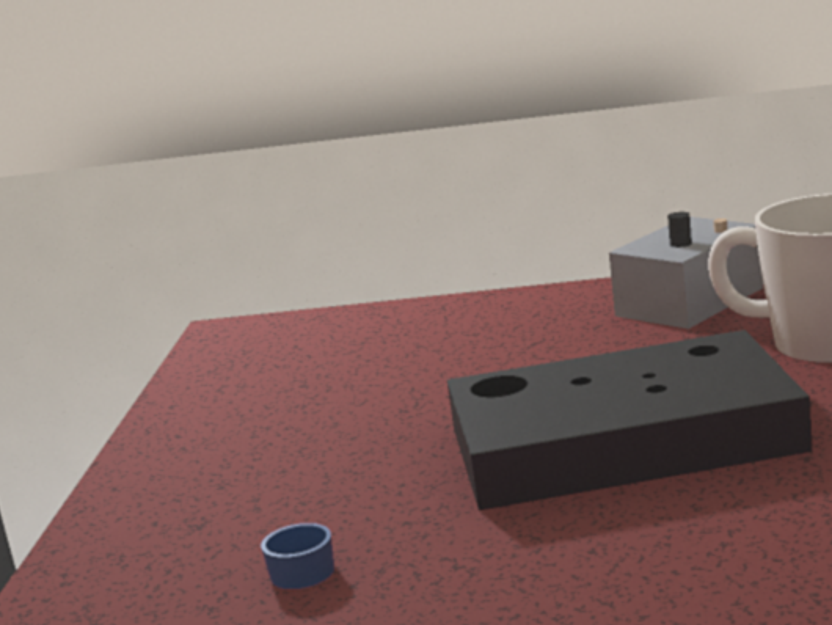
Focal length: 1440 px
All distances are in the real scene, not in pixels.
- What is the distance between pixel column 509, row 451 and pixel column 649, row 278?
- 0.244 m
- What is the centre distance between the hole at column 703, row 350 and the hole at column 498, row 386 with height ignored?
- 0.108 m
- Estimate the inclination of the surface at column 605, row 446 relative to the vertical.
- 0°
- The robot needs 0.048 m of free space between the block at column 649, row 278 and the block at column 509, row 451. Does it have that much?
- yes
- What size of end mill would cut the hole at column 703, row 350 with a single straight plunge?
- 0.016 m
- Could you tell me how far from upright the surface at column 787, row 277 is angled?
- 6°
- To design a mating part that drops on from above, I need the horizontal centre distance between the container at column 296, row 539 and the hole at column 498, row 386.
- 0.151 m
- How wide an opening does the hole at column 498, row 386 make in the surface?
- 0.030 m
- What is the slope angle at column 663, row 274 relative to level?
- 90°
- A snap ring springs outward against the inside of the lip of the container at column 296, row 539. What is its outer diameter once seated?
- 0.027 m
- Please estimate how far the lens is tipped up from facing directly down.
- 72°
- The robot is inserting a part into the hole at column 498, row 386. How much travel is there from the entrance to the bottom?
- 0.010 m
